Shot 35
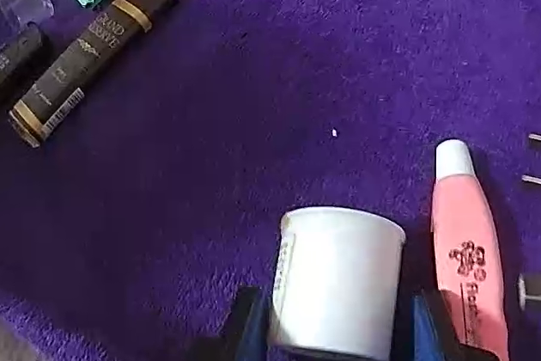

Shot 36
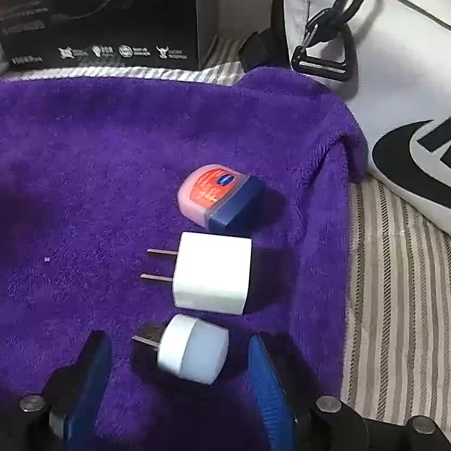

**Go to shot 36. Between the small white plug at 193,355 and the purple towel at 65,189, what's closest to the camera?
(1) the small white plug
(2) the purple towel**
1

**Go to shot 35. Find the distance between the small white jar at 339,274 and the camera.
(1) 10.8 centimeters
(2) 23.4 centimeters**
1

